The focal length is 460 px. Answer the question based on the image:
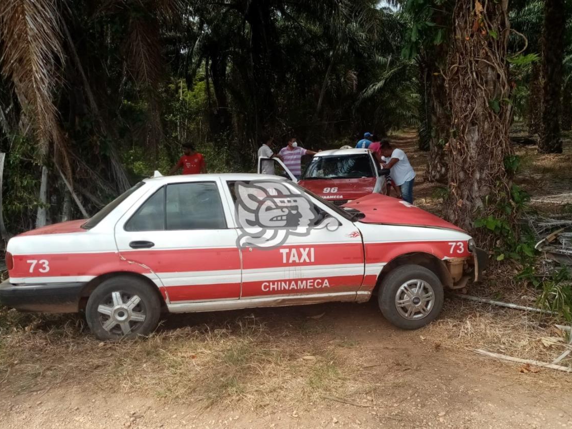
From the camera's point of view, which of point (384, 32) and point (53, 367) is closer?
point (53, 367)

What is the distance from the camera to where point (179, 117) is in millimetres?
16489

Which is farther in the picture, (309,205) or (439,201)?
(439,201)

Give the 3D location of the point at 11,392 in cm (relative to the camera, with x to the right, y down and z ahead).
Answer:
(-212, 138, 356)

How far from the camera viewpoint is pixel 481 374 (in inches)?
146

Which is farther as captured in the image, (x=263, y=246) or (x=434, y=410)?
(x=263, y=246)

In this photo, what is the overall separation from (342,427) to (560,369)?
1988 millimetres

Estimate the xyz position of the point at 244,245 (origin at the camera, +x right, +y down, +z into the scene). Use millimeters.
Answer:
(-374, 282, 4133)

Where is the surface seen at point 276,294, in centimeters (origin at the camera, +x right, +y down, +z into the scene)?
(-9, 73, 423)

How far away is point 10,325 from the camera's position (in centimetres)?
463

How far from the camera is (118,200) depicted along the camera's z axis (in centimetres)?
434

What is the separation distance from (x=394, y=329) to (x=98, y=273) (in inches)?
111

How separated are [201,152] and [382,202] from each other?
12.5 metres

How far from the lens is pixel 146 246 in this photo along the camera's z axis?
403 cm

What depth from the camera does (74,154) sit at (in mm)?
7426

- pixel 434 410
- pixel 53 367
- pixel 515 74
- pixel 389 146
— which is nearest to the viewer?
pixel 434 410

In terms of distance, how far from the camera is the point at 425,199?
1135cm

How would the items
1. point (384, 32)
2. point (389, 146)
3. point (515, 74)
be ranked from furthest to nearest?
point (384, 32) → point (389, 146) → point (515, 74)

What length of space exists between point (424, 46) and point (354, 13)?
9.92 m

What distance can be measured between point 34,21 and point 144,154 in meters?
2.60

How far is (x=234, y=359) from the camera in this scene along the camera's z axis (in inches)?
152

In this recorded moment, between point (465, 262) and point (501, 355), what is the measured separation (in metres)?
1.00

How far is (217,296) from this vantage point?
4169 millimetres
